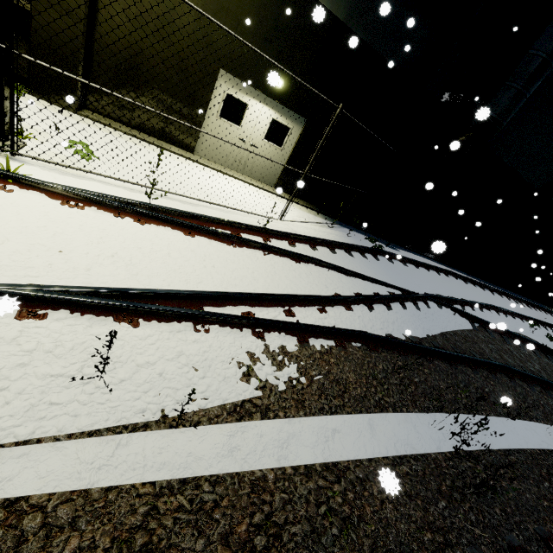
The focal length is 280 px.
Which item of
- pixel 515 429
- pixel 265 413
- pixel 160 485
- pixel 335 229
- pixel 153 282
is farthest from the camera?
pixel 335 229

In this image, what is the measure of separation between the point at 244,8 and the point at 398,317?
8.55 m

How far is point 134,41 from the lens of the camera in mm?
6938

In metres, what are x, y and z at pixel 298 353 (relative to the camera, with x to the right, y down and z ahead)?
(0.30, 1.05, 3.75)

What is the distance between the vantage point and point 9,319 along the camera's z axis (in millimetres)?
2346

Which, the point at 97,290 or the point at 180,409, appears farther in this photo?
the point at 97,290

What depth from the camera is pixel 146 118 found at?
7.99m

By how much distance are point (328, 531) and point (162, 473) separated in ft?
4.78

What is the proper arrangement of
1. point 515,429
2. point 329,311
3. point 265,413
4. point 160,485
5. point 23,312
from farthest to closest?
point 515,429, point 329,311, point 265,413, point 23,312, point 160,485

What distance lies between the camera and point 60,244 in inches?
129

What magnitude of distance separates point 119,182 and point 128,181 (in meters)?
0.23

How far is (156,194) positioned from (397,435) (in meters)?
5.93

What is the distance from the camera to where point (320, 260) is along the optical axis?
6141 mm

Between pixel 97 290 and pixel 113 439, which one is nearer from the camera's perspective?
pixel 113 439

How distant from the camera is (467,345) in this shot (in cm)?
695

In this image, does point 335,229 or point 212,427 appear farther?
point 335,229

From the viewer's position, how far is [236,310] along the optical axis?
3730 millimetres

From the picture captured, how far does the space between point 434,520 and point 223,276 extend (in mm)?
3750

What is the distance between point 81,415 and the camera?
7.04 ft

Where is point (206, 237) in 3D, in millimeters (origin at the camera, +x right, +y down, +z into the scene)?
(-1248, -696, 4898)

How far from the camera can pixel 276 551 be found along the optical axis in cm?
203

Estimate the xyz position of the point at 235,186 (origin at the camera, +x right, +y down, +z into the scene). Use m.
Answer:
(-1.28, -2.82, 8.62)

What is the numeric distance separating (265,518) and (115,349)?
193cm
